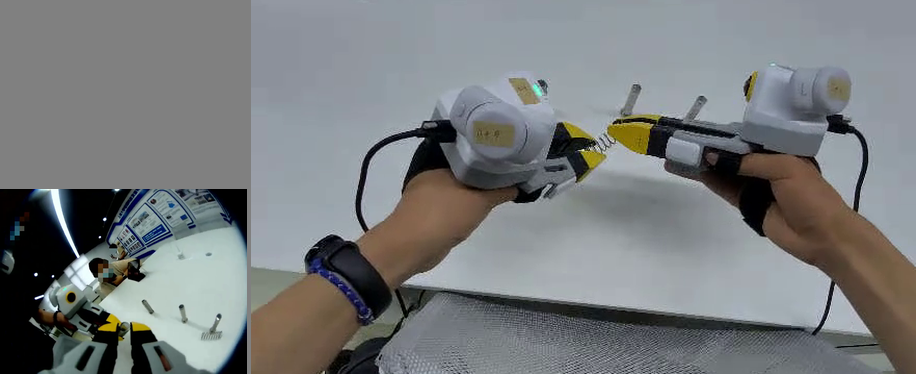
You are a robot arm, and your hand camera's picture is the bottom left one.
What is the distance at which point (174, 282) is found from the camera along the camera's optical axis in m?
0.277

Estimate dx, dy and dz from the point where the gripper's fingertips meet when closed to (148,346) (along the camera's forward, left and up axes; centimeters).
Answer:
(-7.6, -1.5, 1.2)

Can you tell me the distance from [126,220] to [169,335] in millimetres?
3147

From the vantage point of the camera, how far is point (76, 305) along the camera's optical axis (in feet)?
0.528

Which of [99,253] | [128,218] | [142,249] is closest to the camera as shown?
[128,218]

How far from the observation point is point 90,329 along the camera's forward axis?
0.435ft

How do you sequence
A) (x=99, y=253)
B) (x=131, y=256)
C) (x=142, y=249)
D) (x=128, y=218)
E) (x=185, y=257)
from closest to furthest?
(x=185, y=257) → (x=128, y=218) → (x=142, y=249) → (x=131, y=256) → (x=99, y=253)

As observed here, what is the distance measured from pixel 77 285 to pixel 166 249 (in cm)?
432.5

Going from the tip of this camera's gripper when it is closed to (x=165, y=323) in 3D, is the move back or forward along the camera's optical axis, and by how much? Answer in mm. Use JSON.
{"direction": "forward", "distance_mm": 49}

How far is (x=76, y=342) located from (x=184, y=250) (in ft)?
2.529

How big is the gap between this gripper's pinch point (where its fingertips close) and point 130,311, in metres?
0.206

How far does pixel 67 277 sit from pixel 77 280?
70.3 centimetres

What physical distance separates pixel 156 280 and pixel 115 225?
3458mm

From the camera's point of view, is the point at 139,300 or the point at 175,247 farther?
the point at 175,247

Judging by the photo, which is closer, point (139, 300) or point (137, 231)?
point (139, 300)

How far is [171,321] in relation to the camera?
0.545ft

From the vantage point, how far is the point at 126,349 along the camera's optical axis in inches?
6.87

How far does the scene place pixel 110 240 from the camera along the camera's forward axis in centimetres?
394.6

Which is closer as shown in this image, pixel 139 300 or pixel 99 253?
pixel 139 300

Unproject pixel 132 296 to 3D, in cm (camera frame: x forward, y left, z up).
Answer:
(42.0, -4.1, -6.1)

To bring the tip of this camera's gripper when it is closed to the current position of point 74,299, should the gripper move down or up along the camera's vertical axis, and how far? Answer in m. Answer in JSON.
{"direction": "up", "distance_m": 0.029}

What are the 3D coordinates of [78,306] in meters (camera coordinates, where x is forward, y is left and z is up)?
(0.168, 0.110, -0.052)

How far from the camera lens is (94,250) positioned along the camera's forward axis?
413.5cm

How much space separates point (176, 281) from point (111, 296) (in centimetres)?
50.2

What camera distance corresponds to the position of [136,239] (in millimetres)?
2694

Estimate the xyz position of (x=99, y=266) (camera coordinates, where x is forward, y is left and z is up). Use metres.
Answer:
(0.611, 0.201, 0.142)
